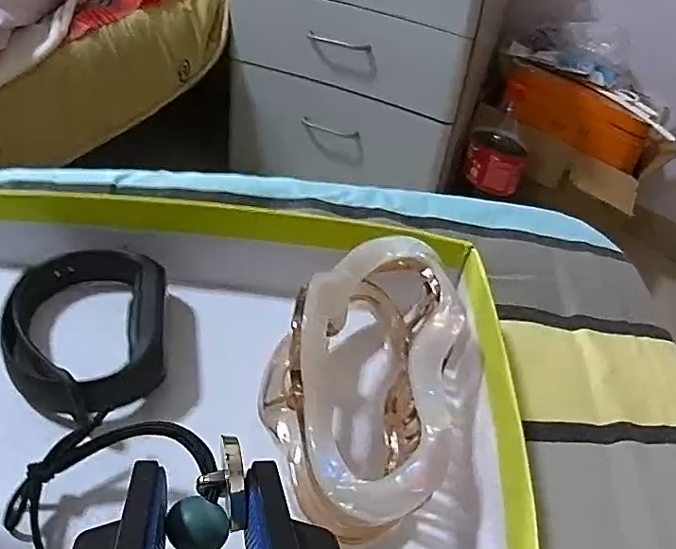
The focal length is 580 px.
Which sits closer to the camera, the point at 432,223 or the point at 490,463, in this frame?
Answer: The point at 490,463
Guess how far the point at 555,44 is from the lens. A rough figure will do.
Answer: 1013 millimetres
What depth would a depth sensor at the camera report for the point at 201,272? A rough figure will do.
Answer: 194 millimetres
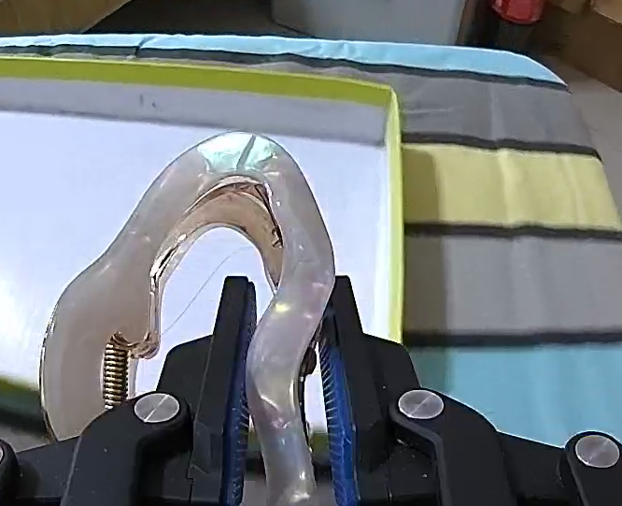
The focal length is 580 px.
Which sits closer to the camera, the point at 251,64 or the point at 503,256, in this frame?
Answer: The point at 503,256
Guess how far the point at 455,413 is from the lens. A rough figure will do.
Answer: 81 millimetres
What depth would a depth sensor at the camera report for the point at 262,22? A rough figure will do.
Answer: 1069 millimetres
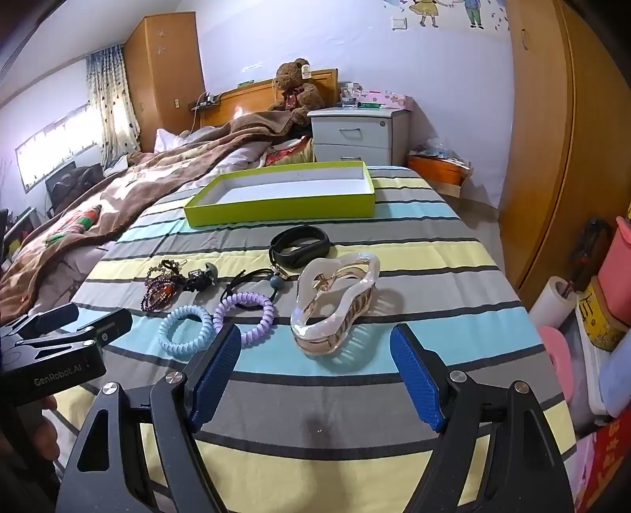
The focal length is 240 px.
Which sits closer to the camera, the point at 195,369 or the point at 459,291, in this frame?
Answer: The point at 195,369
Guess how far the point at 295,130 is from the lens. A rough figure will do.
Answer: 1116 millimetres
What depth would a depth sensor at the camera report for the point at 153,155? A rough figure will do.
Answer: 1457 millimetres
